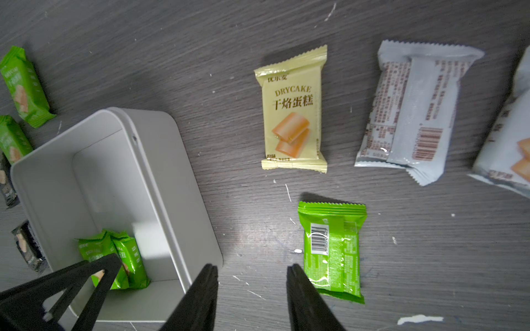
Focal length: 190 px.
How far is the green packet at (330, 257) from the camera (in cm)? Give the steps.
True size: about 7.9 cm
Endpoints: (330, 295), (332, 203)
Size in the image = sqrt((332 - 330)^2 + (295 - 203)^2) = 92 px
Depth = focal length * true size / size in the image = 190 * 7.9 / 92 = 16.3 cm
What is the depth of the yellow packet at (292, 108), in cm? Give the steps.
True size: about 4.5 cm
Endpoints: (263, 108), (321, 108)
Size in the image = 321 - 263 = 58 px
Depth = focal length * true size / size in the image = 190 * 4.5 / 58 = 14.7 cm
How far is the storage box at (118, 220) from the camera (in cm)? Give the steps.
True size: about 18.5 cm
Endpoints: (44, 253), (197, 187)
Size in the image = sqrt((197 - 44)^2 + (253 - 187)^2) = 167 px
Depth = focal length * true size / size in the image = 190 * 18.5 / 167 = 21.0 cm
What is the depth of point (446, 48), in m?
0.119
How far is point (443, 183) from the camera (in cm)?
13.9
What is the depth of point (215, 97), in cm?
17.8
